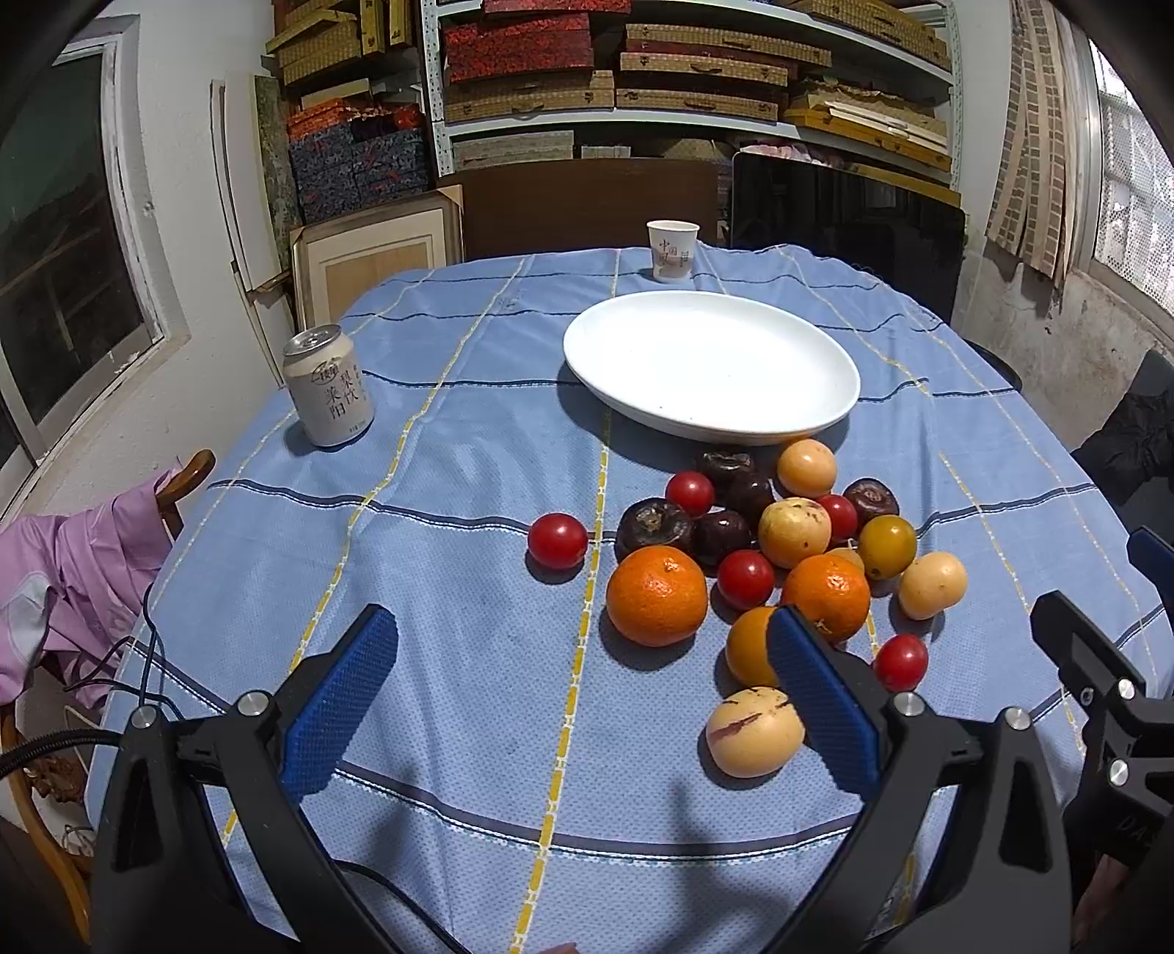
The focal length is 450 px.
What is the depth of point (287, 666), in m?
0.19
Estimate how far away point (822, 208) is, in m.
1.10
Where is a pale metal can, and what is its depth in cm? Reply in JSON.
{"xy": [320, 365], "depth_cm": 29.2}
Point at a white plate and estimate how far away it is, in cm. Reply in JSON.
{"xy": [703, 365], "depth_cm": 38.8}
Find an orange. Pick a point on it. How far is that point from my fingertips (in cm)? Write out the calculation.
Where the fingertips would meet: pixel (579, 601), depth ~ 13.1 cm
Orange: pixel (658, 597), depth ~ 18.5 cm
Forward = object depth - fingertip depth = 18.5 - 13.1 = 5.4 cm
Right of the fingertips ~ 3.3 cm
Down from the fingertips ~ 1.3 cm
Total distance = sqrt(forward**2 + right**2 + down**2) = sqrt(5.4**2 + 3.3**2 + 1.3**2) = 6.5 cm
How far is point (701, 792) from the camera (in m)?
0.15
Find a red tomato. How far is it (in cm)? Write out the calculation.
Location: (556, 538)
Edge pixels: (527, 541), (588, 541)
Size in pixels = 588 - 527 = 61 px
Actual size ~ 3.1 cm
Depth = focal length * actual size / size in pixels = 450 * 3.1 / 61 = 22.9 cm
